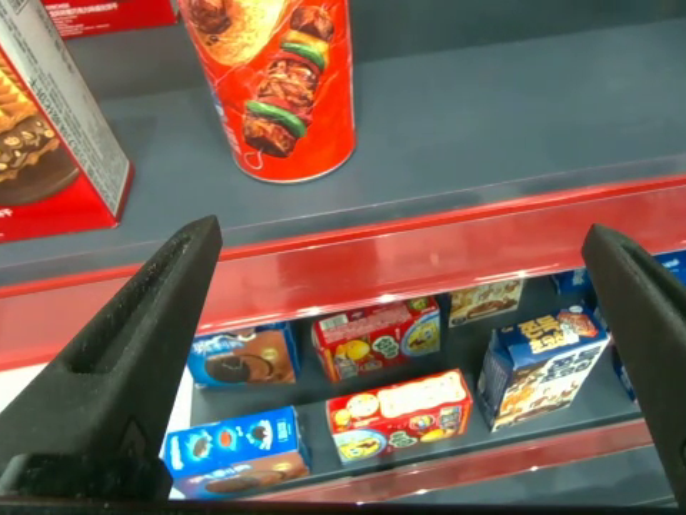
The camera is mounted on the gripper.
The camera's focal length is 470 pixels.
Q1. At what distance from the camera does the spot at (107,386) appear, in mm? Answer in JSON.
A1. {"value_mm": 78}

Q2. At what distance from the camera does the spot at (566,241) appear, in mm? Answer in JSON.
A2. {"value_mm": 217}

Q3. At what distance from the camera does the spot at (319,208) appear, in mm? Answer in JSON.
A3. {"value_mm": 225}

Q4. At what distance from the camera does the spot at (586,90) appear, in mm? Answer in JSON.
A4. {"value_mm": 267}

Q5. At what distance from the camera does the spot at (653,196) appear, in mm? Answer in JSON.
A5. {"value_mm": 210}

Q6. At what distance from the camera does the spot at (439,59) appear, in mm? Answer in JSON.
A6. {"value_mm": 300}

